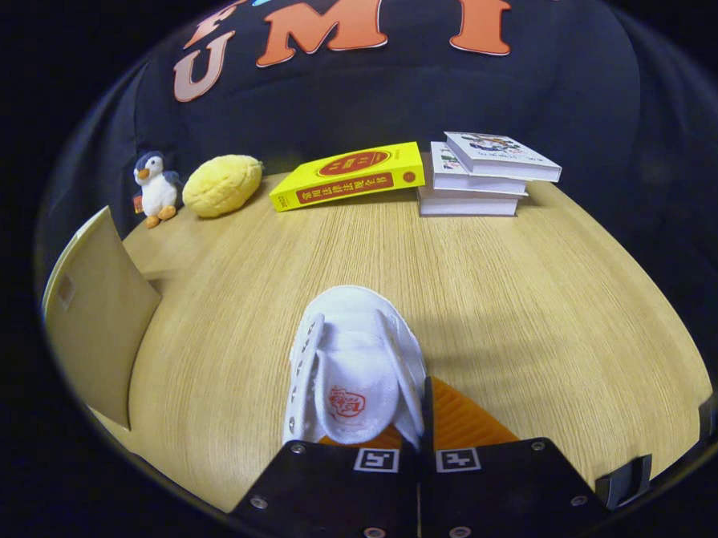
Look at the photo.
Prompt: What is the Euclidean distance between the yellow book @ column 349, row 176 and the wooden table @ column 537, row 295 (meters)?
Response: 0.324 metres

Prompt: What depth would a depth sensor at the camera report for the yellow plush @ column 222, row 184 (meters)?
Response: 0.433 metres

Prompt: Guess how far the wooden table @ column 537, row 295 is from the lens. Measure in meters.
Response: 0.219 metres

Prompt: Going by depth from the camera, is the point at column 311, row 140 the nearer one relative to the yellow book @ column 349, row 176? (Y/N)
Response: N

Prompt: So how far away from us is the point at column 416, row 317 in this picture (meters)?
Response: 0.232 metres

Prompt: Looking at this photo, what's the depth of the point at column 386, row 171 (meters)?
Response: 0.373 metres

